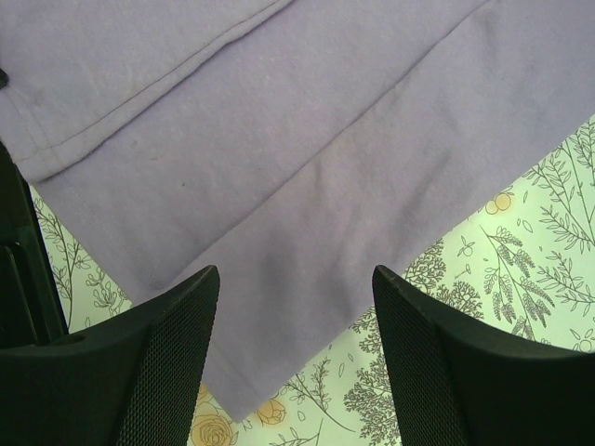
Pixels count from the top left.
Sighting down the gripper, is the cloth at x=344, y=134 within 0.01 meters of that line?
No.
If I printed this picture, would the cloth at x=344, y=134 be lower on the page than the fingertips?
No.
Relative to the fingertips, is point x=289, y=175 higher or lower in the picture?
Higher.
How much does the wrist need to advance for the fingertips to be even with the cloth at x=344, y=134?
About 10.0 centimeters.
